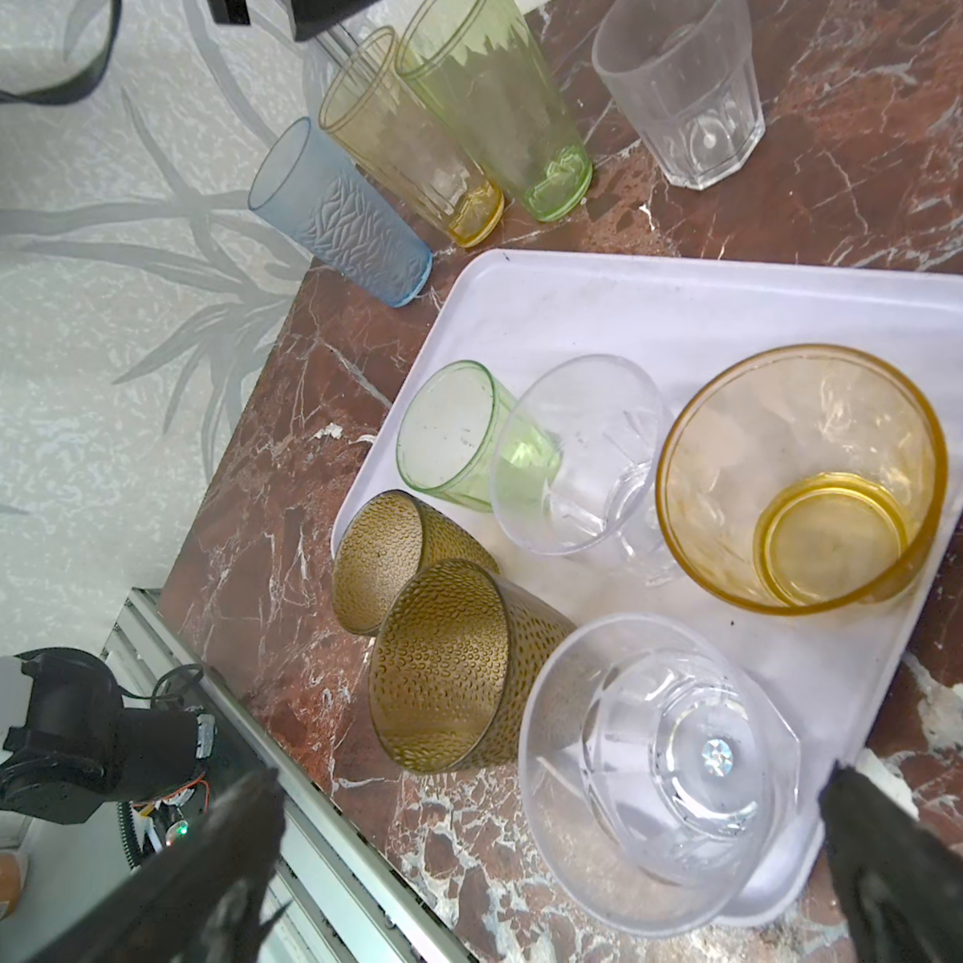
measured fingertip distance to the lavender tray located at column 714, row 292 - 11 inches
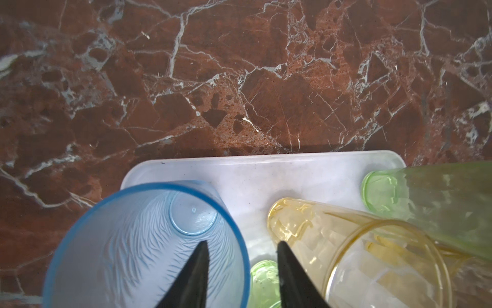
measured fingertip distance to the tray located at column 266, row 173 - 5 inches
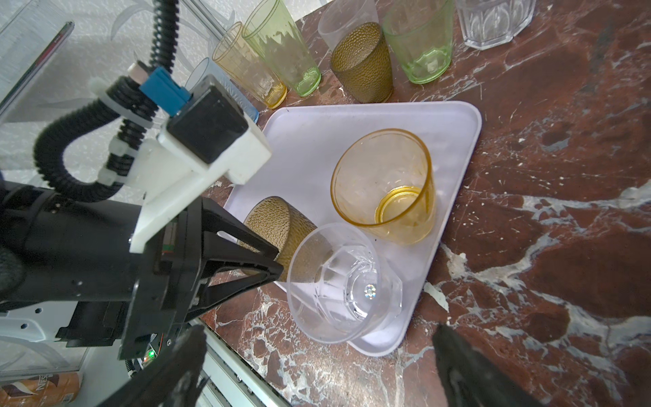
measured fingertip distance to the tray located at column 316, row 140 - 13 inches
